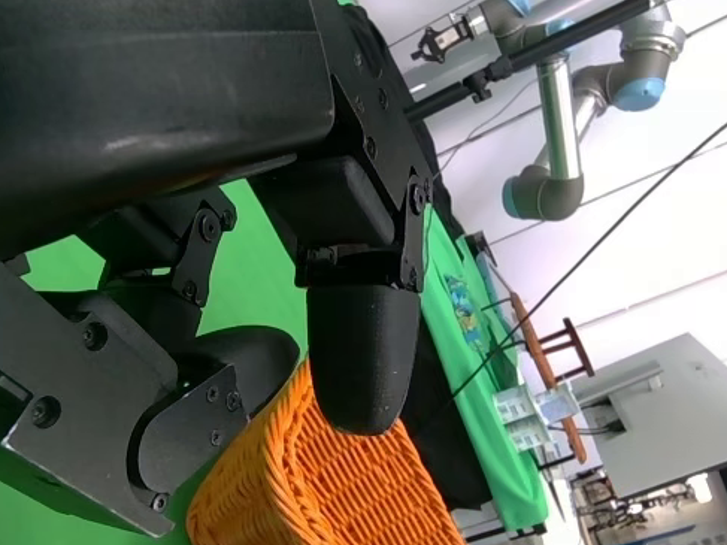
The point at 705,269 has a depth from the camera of 1.80 meters.
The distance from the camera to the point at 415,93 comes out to 1.42 meters.
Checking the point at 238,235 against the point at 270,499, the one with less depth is the point at 270,499.
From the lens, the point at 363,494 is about 0.43 meters away.
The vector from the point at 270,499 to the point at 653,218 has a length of 1.83 meters.
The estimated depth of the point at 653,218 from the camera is 1.81 meters.
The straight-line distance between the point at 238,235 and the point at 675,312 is 1.73 meters.
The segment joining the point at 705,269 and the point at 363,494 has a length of 1.73 meters.
